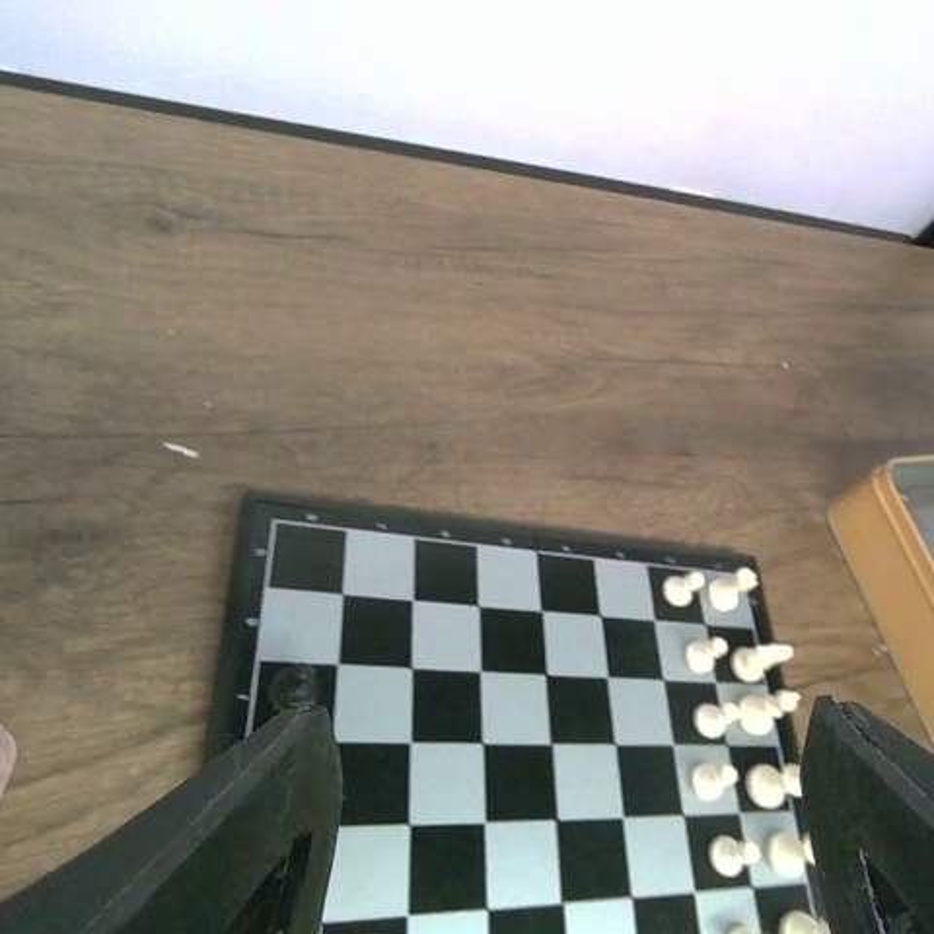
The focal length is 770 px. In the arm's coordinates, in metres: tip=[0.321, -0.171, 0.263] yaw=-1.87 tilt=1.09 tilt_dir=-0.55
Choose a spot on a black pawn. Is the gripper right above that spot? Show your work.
Black pawn: at (294, 685)
Where the gripper would land: (293, 912)
Offset right in the picture ≈ -0.017 m
Offset up in the picture ≈ 0.079 m
Picture right, in the arm's axes = (cos(yaw), sin(yaw)) = (cos(-1.87), sin(-1.87)) = (-0.295, -0.956)
Picture up, in the arm's axes = (-sin(yaw), cos(yaw)) = (0.956, -0.295)
Move = offset right × picture right + offset up × picture up = -0.017 × (-0.295, -0.956) + 0.079 × (0.956, -0.295) = (0.081, -0.007) m
Target = tip + move = (0.321, -0.171) + (0.081, -0.007) = (0.402, -0.178) m
Distance to move = √(0.081² + (-0.007)²) = 0.081 m
Lined up (within 0.02 m)? 0.081 ≥ 0.02, so no
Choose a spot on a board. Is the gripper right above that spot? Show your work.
Board: at (510, 691)
Where the gripper would land: (293, 912)
Offset right in the picture ≈ 0.076 m
Offset up in the picture ≈ 0.088 m
Picture right, in the arm's axes = (cos(yaw), sin(yaw)) = (cos(-1.87), sin(-1.87)) = (-0.295, -0.956)
Picture up, in the arm's axes = (-sin(yaw), cos(yaw)) = (0.956, -0.295)
Move = offset right × picture right + offset up × picture up = 0.076 × (-0.295, -0.956) + 0.088 × (0.956, -0.295) = (0.062, -0.099) m
Target = tip + move = (0.321, -0.171) + (0.062, -0.099) = (0.383, -0.270) m
Distance to move = √(0.062² + (-0.099)²) = 0.117 m
Lined up (within 0.02 m)? 0.117 ≥ 0.02, so no
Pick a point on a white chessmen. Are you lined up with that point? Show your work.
White chessmen: at (730, 855)
Where the gripper would land: (293, 912)
Offset right in the picture ≈ 0.184 m
Offset up in the picture ≈ 0.025 m
Picture right, in the arm's axes = (cos(yaw), sin(yaw)) = (cos(-1.87), sin(-1.87)) = (-0.295, -0.956)
Picture up, in the arm's axes = (-sin(yaw), cos(yaw)) = (0.956, -0.295)
Move = offset right × picture right + offset up × picture up = 0.184 × (-0.295, -0.956) + 0.025 × (0.956, -0.295) = (-0.030, -0.183) m
Target = tip + move = (0.321, -0.171) + (-0.030, -0.183) = (0.291, -0.354) m
Distance to move = √((-0.030)² + (-0.183)²) = 0.185 m
Lined up (within 0.02 m)? 0.185 ≥ 0.02, so no
